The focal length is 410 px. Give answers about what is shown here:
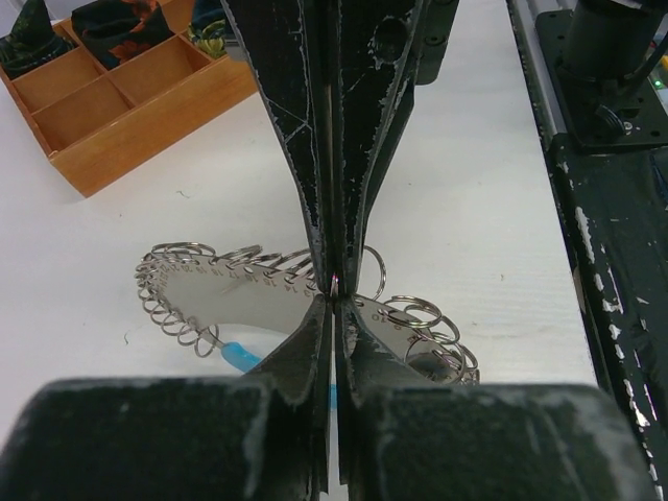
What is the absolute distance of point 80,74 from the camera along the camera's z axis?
1.488 ft

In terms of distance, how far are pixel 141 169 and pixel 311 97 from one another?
1.148 ft

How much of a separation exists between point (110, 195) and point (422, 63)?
1.122ft

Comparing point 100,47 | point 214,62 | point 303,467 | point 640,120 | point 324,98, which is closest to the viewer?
point 303,467

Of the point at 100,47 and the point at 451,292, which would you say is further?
the point at 100,47

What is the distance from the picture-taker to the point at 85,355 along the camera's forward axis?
288mm

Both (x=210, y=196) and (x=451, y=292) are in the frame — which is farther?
(x=210, y=196)

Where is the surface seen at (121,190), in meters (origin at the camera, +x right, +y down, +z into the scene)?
(-0.205, -0.056, 0.379)

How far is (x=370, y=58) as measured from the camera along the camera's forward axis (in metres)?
0.092

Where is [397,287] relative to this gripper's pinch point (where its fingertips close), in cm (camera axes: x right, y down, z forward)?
(4.1, 0.7, 13.0)

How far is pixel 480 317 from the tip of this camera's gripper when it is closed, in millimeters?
144

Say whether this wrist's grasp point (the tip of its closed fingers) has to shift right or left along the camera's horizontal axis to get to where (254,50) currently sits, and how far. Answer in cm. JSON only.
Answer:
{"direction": "left", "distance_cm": 1.7}

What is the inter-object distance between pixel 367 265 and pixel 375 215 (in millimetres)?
45

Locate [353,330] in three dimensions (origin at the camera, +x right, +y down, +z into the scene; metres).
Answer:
(0.003, 0.021, 0.105)

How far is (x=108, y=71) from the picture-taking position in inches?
16.10

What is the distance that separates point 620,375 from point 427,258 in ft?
0.430

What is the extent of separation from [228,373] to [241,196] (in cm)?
15.3

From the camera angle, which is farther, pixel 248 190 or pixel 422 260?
pixel 248 190

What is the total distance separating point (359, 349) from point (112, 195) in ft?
1.201

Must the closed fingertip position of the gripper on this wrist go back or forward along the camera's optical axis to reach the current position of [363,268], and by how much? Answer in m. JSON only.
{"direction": "forward", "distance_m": 0.143}

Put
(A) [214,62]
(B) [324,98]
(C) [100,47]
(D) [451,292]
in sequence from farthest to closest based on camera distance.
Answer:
(C) [100,47], (A) [214,62], (D) [451,292], (B) [324,98]

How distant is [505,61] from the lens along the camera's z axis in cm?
39.8

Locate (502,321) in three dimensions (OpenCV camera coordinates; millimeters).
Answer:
(102, 45, 255)

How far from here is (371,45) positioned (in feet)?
0.295

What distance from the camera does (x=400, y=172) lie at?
337 mm

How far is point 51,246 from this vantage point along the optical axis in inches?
13.90

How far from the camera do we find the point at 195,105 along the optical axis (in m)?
0.396
